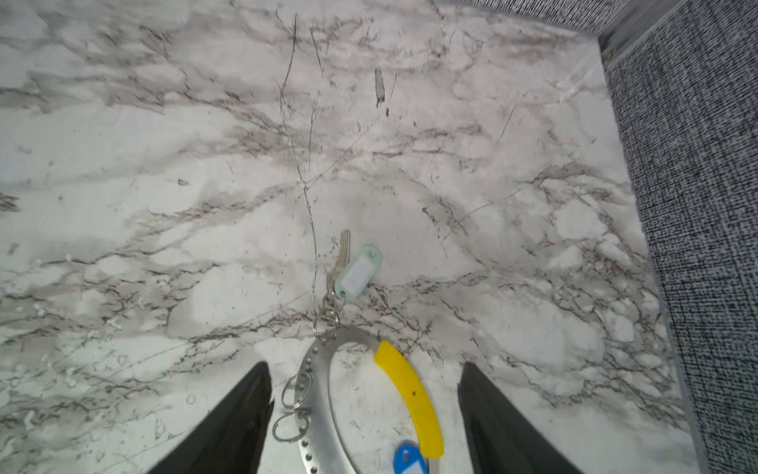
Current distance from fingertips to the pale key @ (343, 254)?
about 13.4 cm
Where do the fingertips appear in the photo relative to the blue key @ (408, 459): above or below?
above
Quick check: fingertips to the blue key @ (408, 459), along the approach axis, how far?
about 3.6 cm
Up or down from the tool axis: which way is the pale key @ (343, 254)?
down
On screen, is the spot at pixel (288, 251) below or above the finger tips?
above
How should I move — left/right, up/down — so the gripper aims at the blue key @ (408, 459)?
3.0 cm to the right, 13.4 cm down
